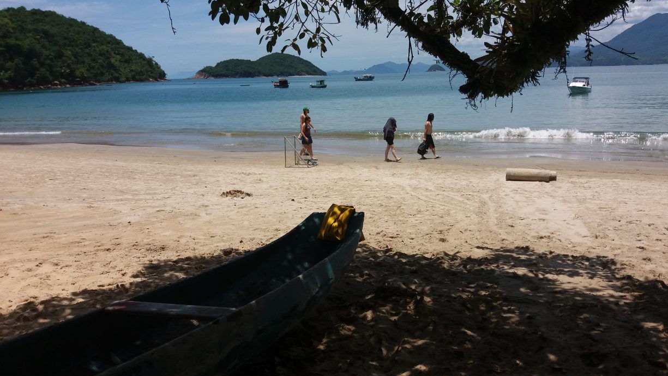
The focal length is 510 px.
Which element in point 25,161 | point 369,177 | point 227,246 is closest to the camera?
point 227,246

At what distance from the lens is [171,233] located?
24.1 ft

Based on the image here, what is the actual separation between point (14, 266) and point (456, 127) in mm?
23101

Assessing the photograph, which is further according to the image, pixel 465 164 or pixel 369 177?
pixel 465 164

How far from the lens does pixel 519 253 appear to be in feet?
21.6

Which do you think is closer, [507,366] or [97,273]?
[507,366]

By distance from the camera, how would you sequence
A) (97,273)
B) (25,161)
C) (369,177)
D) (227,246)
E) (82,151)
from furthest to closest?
(82,151), (25,161), (369,177), (227,246), (97,273)

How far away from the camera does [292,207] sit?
8927 mm

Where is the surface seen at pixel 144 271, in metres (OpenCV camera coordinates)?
(-2.17, 0.96, 5.80)

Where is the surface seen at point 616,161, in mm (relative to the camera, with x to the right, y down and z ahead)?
(8617, -798, 15486)

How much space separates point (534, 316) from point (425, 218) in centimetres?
370

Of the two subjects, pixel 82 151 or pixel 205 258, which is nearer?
pixel 205 258

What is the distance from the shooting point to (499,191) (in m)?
10.3

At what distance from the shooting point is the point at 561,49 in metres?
3.83

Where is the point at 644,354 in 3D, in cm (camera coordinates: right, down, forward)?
(238, 128, 389)

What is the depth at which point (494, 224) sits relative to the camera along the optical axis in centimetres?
794

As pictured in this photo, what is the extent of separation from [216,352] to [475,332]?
2364mm

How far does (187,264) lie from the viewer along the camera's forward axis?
19.8 ft

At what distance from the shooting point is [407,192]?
1019cm

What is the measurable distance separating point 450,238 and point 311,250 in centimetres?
289

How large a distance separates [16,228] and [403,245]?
5581 mm

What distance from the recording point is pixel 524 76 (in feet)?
13.2

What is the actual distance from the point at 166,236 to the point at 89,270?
1463mm
